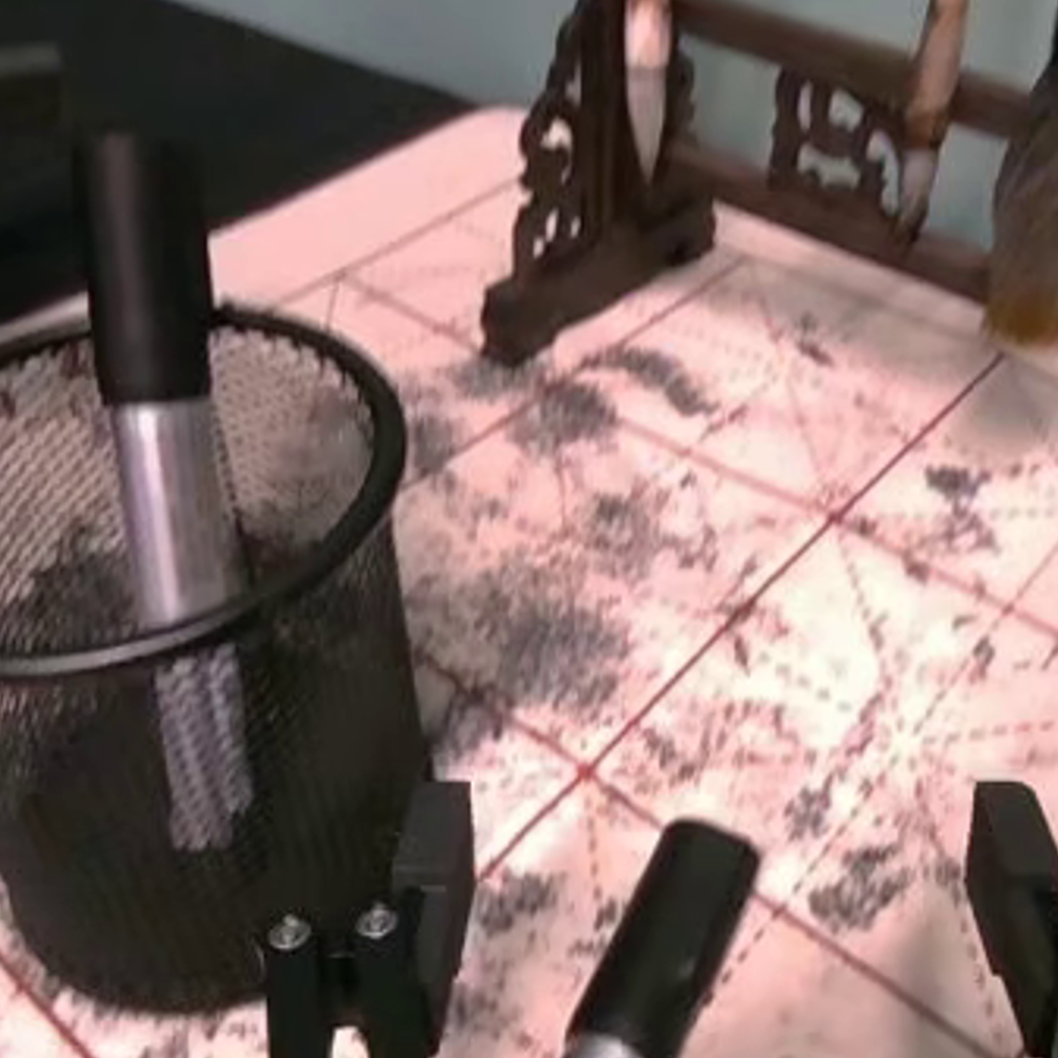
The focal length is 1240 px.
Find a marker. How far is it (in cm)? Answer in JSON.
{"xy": [645, 959], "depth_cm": 21.4}
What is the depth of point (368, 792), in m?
0.218
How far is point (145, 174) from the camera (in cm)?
20.9
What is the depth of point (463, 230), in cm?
44.6
